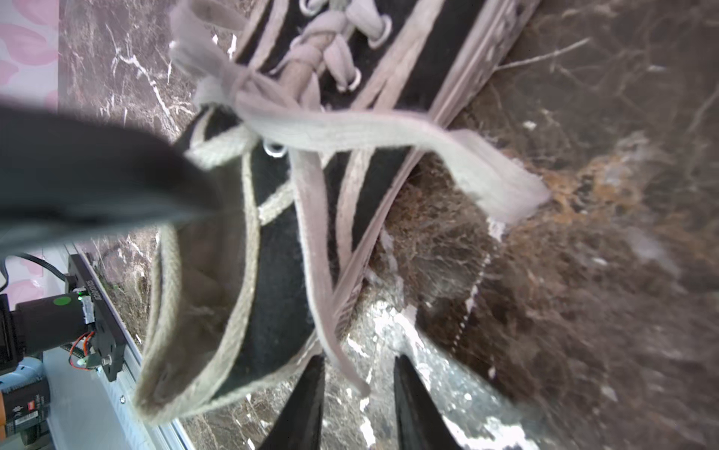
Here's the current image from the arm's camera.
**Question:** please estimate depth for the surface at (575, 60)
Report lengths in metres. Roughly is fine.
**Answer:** 0.08 m.

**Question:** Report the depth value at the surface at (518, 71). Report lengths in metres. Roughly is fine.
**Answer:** 0.09 m.

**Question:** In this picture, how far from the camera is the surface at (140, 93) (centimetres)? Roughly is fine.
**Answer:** 25 cm.

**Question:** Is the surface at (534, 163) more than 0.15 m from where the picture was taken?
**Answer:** No.

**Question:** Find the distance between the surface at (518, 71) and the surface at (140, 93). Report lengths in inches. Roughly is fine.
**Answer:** 13 in.

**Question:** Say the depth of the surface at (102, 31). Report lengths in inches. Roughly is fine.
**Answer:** 11 in.

